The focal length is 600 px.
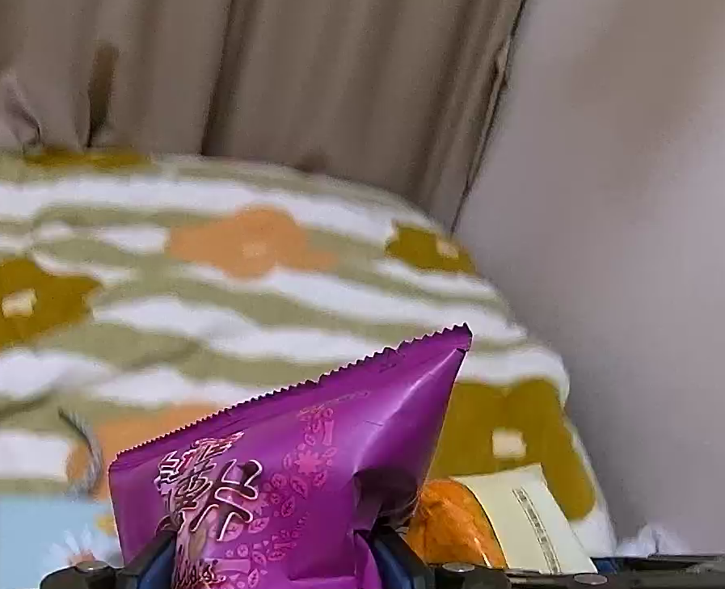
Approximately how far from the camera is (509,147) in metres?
1.35

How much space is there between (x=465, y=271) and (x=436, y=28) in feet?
1.92

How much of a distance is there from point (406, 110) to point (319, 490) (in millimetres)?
1370

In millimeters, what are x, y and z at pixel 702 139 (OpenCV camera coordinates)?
(556, -274, 853)

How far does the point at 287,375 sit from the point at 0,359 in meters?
0.36

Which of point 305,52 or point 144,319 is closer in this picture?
point 144,319

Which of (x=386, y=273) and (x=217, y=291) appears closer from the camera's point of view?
(x=217, y=291)

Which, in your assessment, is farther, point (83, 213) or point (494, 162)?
point (494, 162)

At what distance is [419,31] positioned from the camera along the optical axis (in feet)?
4.24

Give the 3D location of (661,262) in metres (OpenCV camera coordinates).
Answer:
(0.503, -0.073, 0.930)

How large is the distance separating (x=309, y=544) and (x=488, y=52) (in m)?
1.39

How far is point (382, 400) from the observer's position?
12.4cm

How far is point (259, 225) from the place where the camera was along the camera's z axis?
1021mm

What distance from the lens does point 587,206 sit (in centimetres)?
110.7

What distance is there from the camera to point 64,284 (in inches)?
29.96

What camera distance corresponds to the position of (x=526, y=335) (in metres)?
1.00

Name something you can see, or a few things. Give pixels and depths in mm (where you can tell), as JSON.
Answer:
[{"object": "purple snack bag", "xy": [287, 491], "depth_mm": 121}, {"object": "orange-and-cream packet", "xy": [489, 515]}]

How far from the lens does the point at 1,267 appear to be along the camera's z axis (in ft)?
2.49
